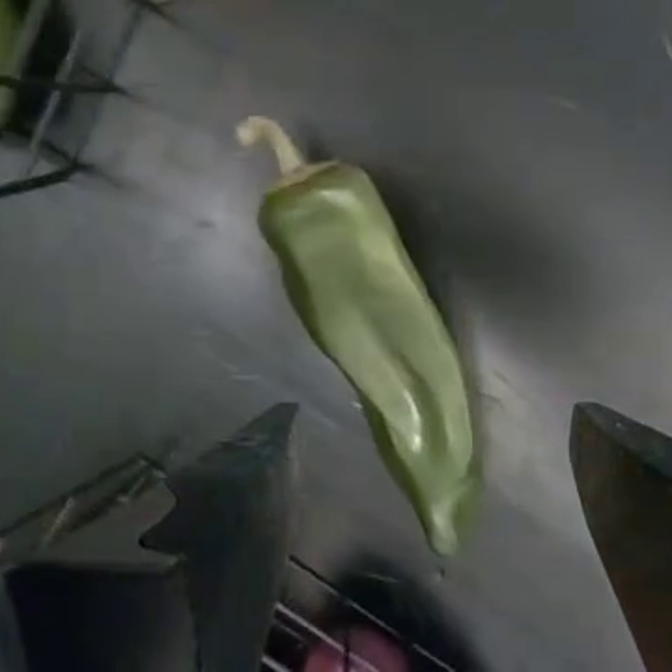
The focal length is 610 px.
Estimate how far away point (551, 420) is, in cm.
21.3
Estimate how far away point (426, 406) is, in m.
0.186
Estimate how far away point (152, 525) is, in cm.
6.4
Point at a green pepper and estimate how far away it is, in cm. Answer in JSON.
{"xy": [366, 310], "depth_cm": 17.7}
